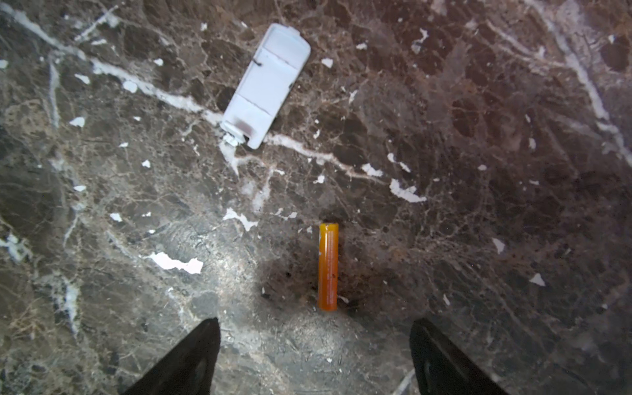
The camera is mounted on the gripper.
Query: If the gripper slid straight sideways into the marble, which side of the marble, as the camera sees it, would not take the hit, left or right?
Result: right
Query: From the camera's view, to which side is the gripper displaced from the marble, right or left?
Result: left
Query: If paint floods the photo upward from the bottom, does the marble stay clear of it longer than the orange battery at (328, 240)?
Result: yes
